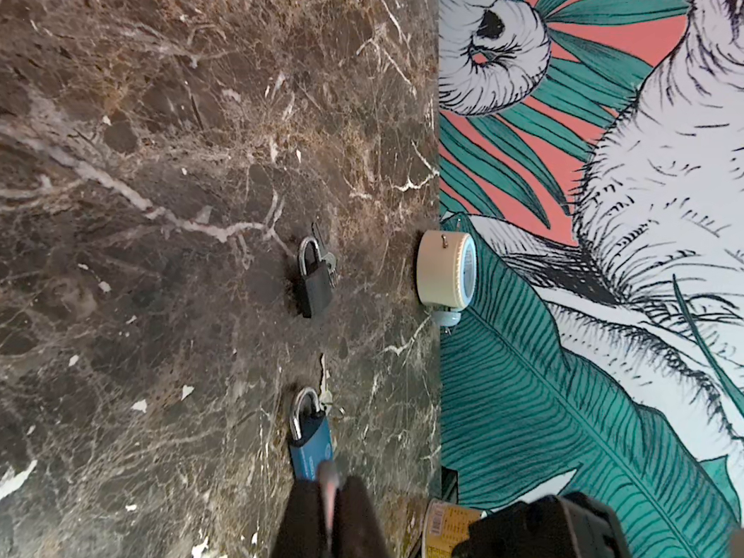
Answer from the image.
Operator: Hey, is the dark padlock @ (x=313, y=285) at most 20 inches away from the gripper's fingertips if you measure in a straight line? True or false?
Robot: True
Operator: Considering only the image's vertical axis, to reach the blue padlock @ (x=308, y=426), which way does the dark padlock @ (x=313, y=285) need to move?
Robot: Down
